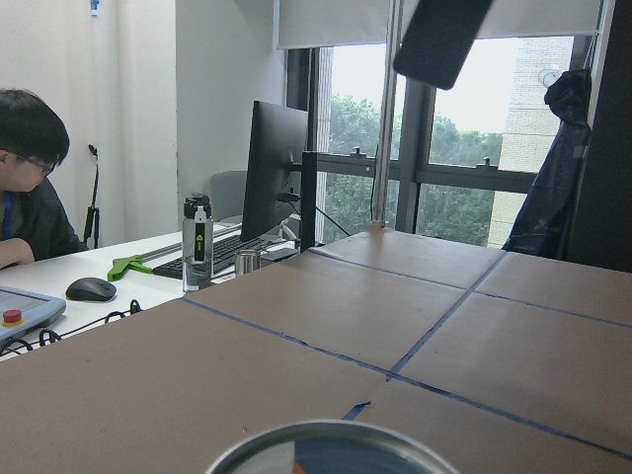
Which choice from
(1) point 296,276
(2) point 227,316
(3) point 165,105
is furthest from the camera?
(3) point 165,105

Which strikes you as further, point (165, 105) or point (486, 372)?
point (165, 105)

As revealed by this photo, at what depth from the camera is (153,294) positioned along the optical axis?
1067 millimetres

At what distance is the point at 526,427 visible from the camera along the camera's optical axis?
496mm

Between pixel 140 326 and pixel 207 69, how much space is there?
201.2cm

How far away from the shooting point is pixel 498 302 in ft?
2.824

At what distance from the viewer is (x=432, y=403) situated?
0.529m

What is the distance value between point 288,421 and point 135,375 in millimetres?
200

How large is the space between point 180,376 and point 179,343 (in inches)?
3.51

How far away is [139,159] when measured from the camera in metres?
2.439

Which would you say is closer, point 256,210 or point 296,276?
point 296,276

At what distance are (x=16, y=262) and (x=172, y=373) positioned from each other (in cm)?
88.5

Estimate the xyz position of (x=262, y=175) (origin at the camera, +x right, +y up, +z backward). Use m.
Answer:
(-0.129, 0.153, -1.089)

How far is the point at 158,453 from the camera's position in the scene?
425 millimetres

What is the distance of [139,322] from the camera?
2.264ft

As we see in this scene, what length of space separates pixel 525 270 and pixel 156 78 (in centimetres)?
196.0

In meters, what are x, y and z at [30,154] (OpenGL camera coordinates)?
(-0.708, 0.211, -1.132)

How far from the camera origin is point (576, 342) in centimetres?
71.2

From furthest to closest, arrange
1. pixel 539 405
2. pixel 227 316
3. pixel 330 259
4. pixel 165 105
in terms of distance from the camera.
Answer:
pixel 165 105
pixel 330 259
pixel 227 316
pixel 539 405

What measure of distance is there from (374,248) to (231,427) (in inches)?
31.24

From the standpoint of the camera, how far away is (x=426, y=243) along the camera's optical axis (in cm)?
128.8

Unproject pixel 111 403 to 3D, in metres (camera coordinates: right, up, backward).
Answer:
(-0.222, -0.177, -0.495)

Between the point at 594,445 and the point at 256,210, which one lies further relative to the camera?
the point at 256,210
